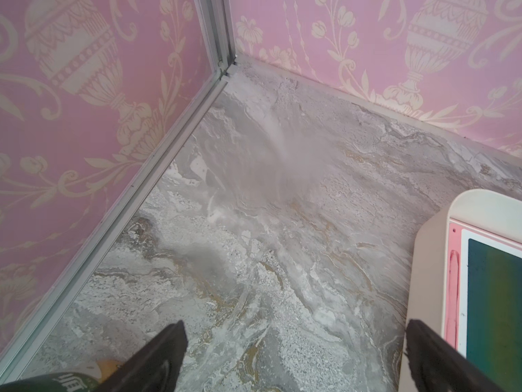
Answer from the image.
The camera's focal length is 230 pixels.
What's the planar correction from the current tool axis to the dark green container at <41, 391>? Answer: Left by 14.7 cm, down by 6.4 cm
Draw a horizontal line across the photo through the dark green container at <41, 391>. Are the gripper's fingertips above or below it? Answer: Above
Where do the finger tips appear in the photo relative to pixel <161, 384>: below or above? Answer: Above
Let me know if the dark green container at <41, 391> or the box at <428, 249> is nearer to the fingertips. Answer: The dark green container
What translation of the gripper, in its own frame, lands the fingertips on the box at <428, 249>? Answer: Right by 14.2 cm, down by 6.5 cm, forward by 13.5 cm
